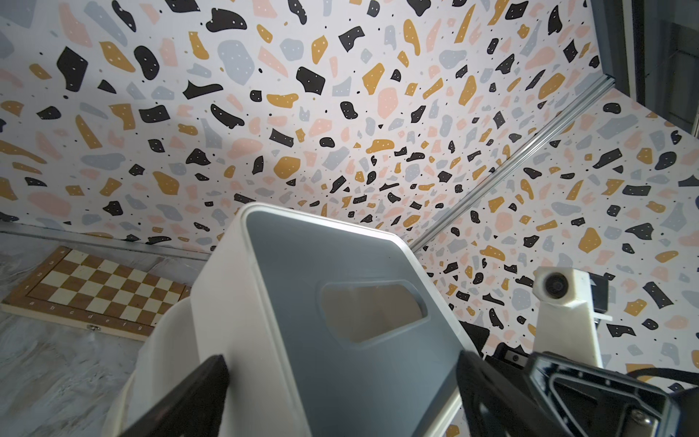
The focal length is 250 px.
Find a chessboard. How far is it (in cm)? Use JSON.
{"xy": [81, 290], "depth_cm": 45.1}
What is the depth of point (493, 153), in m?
0.754
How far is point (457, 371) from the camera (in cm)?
9.5
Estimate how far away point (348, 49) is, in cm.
44.1
